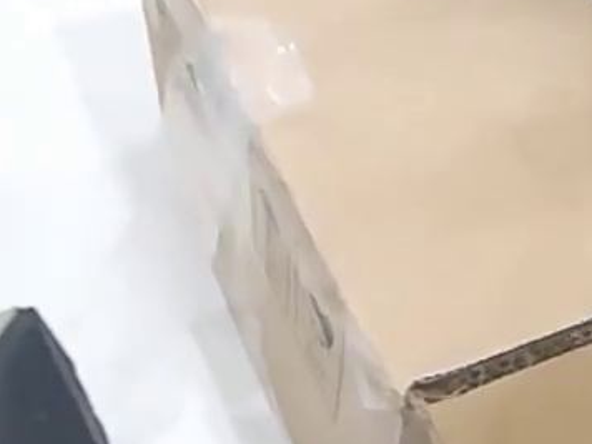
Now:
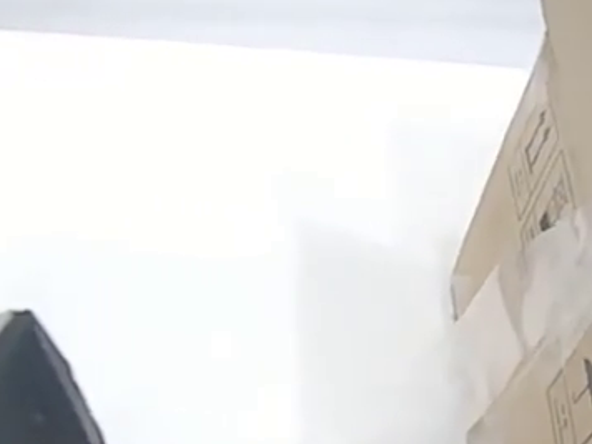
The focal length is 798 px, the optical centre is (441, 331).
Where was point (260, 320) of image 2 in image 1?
[47, 228]
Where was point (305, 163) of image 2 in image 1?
[70, 70]
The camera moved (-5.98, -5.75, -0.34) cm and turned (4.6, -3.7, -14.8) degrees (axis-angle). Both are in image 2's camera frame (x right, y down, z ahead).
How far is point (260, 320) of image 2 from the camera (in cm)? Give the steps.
Match in image 1: (47, 228)
Lens distortion: too large to triangulate
Depth by eye ~ 39.8 cm
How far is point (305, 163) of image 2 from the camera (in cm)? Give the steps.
Match in image 1: (70, 70)
Lens distortion: too large to triangulate
Depth by eye ~ 46.7 cm
